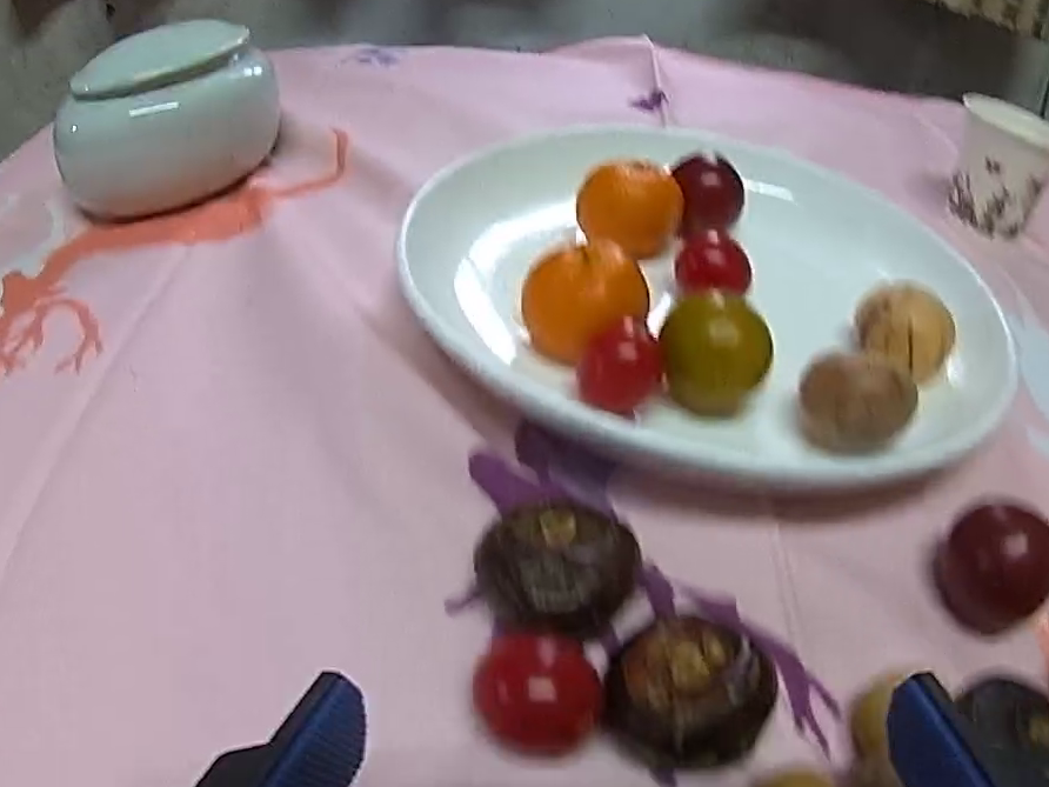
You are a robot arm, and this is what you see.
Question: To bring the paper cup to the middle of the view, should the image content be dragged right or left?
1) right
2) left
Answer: 2) left

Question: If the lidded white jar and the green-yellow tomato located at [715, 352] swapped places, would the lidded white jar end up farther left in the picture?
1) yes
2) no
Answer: 2) no

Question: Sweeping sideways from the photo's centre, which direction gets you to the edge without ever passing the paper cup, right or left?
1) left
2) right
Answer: 1) left

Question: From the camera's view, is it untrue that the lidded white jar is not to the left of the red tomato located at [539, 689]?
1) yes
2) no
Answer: 1) yes

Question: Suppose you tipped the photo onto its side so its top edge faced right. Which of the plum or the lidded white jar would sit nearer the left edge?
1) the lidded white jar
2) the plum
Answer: 2) the plum

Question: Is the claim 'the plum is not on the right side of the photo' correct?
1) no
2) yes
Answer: 1) no

